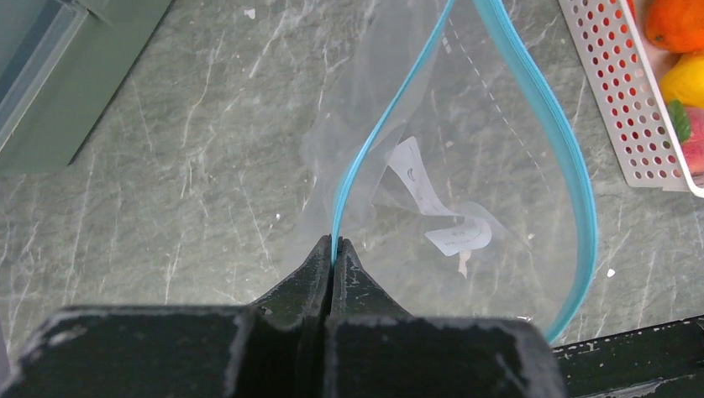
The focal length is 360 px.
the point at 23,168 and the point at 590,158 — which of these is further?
the point at 590,158

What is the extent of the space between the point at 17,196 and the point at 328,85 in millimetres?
352

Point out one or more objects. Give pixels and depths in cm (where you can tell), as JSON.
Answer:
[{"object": "paper slip", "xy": [456, 235], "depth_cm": 40.8}, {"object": "zipper", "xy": [575, 207]}, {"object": "bag", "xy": [467, 140], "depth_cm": 40.7}]

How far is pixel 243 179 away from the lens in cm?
39.4

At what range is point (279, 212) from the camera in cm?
39.7

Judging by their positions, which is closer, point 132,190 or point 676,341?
point 132,190

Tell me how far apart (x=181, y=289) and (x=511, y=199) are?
0.379 m

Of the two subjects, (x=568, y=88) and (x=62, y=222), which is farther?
(x=568, y=88)

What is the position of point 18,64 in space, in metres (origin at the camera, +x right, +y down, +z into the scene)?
(-0.247, -0.100, 0.268)

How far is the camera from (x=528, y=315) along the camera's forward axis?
0.414 metres

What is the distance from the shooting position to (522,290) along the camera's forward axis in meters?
0.413

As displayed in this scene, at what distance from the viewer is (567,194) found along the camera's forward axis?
0.414 m

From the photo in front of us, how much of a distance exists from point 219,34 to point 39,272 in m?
0.319

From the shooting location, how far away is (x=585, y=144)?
415 mm

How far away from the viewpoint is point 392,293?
0.405 metres

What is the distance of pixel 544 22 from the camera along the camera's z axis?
1.345ft

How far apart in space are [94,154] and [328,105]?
0.842 ft

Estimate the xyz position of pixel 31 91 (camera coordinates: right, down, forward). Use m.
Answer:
(-0.245, -0.082, 0.275)
